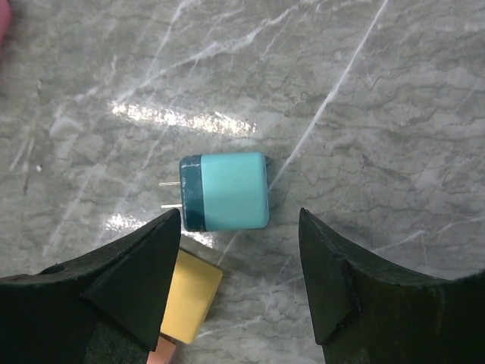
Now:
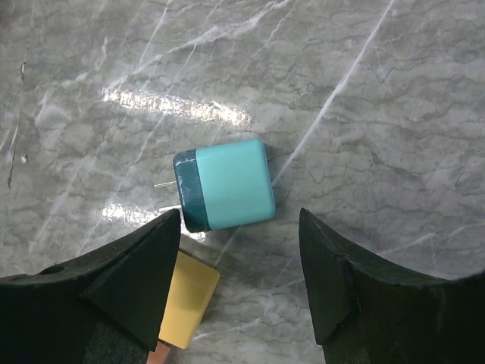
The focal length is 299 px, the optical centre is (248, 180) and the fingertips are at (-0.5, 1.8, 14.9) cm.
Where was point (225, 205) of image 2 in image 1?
[225, 209]
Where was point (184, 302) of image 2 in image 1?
[189, 301]
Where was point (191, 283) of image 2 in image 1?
[195, 282]
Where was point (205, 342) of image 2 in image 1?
[210, 339]
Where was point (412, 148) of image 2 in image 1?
[401, 150]
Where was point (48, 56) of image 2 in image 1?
[62, 73]
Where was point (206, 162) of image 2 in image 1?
[209, 168]
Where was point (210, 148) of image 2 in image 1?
[212, 155]
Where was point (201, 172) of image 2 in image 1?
[203, 177]
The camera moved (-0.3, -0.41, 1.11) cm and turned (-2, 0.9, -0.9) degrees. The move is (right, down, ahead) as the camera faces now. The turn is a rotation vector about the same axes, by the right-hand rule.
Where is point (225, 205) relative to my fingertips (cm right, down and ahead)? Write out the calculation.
Same point in image 1: (225, 209)
Lens distortion: small
With the camera's turn undone = (225, 209) rotated by (2, -0.9, 0.9) degrees = (220, 198)
Disparity in y = 198 - 205 = -7 px, too small to triangulate
Estimated depth ~ 14.3 cm
Right of the camera = (x - centre x) * depth / focal length = (225 - 248) * 14.3 / 299 = -1.1 cm
Down from the camera = (y - centre y) * depth / focal length = (205 - 180) * 14.3 / 299 = 1.2 cm
Offset = (right, down, depth) - fingertips = (-1.1, 1.2, 14.3) - (-0.5, 1.8, 14.9) = (-0.6, -0.6, -0.6) cm
Between the fingers? yes
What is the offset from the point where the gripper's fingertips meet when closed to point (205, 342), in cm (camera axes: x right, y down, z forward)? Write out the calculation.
Same point in image 1: (210, 339)
Lens distortion: small
With the camera's turn undone = (210, 339) rotated by (2, -0.9, 0.9) degrees = (204, 326)
Disparity in y = 326 - 342 = -16 px
Pixels from centre = 326 - 180 = 146 px
Depth = (focal length * move down - pixels from centre * move ahead) / disparity = (299 * (-0.41) - 146 * 1.11) / (-16) = (-122.59 - 162.06) / (-16) = -284.65 / (-16) = 17.8 cm
Right of the camera = (x - centre x) * depth / focal length = (205 - 248) * 17.8 / 299 = -2.6 cm
Down from the camera = (y - centre y) * depth / focal length = (342 - 180) * 17.8 / 299 = 9.6 cm
Offset = (right, down, depth) - fingertips = (-2.6, 9.6, 17.8) - (-0.5, 1.8, 14.9) = (-2.1, 7.8, 2.9) cm
Between the fingers? no
